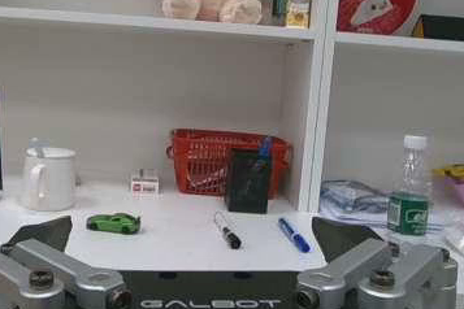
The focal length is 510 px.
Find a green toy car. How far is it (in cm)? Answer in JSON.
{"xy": [113, 223], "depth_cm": 76.4}
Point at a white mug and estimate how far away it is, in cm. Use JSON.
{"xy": [48, 179], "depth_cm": 84.2}
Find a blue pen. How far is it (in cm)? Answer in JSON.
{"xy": [294, 235], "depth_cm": 78.8}
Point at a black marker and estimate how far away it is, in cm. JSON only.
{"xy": [226, 231], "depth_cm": 77.4}
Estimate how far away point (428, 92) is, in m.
1.175
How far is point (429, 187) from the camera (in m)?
0.770
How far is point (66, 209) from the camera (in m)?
0.865
